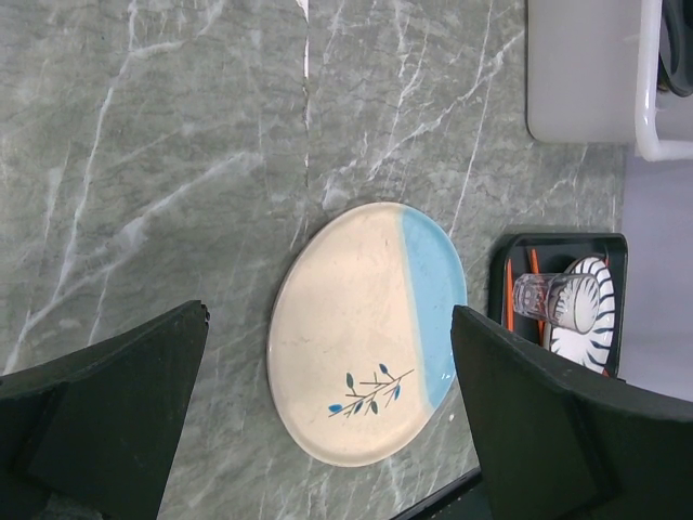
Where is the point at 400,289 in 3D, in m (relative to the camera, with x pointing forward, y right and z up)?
(0.351, 0.045, -0.022)

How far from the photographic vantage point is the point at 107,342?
0.102m

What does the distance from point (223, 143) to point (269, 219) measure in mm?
55

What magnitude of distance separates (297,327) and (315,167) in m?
0.113

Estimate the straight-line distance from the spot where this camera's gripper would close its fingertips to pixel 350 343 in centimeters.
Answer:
17.9

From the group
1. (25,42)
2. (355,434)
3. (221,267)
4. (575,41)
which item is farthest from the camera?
(575,41)

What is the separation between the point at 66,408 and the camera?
75mm

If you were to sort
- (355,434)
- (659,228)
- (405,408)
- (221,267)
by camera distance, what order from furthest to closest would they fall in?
(659,228) > (405,408) > (355,434) > (221,267)

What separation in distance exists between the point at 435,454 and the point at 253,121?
0.347m

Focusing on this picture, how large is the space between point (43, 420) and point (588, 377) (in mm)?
100

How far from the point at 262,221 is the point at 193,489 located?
17.4 centimetres

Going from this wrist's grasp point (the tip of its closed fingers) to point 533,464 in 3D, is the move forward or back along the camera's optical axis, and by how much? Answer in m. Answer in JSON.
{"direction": "back", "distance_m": 0.065}

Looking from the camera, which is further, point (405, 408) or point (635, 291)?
point (635, 291)

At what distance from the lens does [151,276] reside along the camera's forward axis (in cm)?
23.7

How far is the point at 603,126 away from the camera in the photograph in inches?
15.51

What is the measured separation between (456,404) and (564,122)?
0.307 m

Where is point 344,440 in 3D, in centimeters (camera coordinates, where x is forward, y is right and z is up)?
(32.6, 0.0, -13.7)

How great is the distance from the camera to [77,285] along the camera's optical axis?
0.215 m

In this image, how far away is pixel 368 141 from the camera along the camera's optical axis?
1.071ft

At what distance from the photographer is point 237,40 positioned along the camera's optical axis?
0.255 meters

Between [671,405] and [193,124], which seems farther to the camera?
[193,124]

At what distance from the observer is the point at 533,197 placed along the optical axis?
48.8 centimetres

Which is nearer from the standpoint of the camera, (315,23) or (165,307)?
(165,307)

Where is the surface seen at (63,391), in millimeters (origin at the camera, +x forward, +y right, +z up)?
(74, -50, -23)

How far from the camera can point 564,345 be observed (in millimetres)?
548

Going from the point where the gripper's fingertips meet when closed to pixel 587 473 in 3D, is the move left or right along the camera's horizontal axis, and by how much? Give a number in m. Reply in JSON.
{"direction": "right", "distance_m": 0.044}

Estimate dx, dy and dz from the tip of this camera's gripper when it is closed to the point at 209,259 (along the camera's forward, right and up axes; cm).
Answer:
(10.8, -7.6, 2.0)
